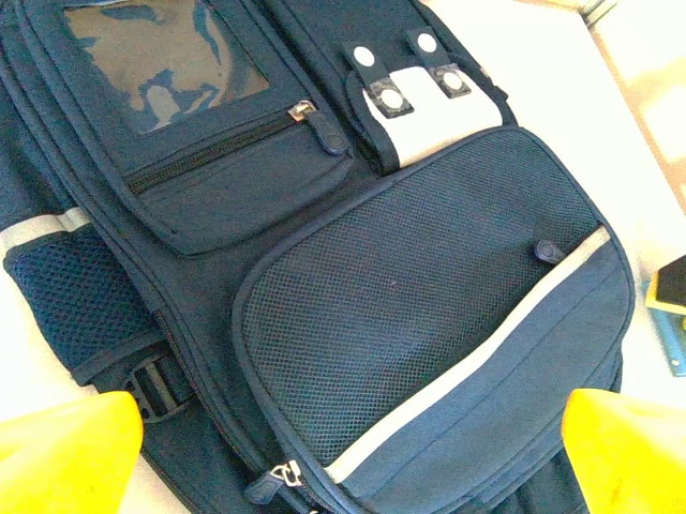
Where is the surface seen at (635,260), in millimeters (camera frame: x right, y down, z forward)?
(342, 5, 490)

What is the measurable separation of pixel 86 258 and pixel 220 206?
2.80 inches

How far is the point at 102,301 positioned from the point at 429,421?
17.1 cm

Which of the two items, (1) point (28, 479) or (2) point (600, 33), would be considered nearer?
(1) point (28, 479)

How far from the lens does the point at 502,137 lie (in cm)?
27.7

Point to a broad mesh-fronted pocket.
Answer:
(418,290)

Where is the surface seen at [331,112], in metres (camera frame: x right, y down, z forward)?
(-0.007, -0.082, 0.241)

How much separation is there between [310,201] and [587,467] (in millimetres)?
165

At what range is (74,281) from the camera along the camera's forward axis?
0.202 metres

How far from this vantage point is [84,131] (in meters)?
0.193

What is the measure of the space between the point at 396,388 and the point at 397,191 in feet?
0.342

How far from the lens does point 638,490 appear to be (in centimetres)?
7.1

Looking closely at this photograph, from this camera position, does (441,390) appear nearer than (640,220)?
Yes

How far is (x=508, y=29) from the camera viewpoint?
1.824 feet

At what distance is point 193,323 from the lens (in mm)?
192

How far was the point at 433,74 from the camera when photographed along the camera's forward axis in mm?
288

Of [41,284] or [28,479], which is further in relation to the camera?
[41,284]

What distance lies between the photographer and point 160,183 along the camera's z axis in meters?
0.199
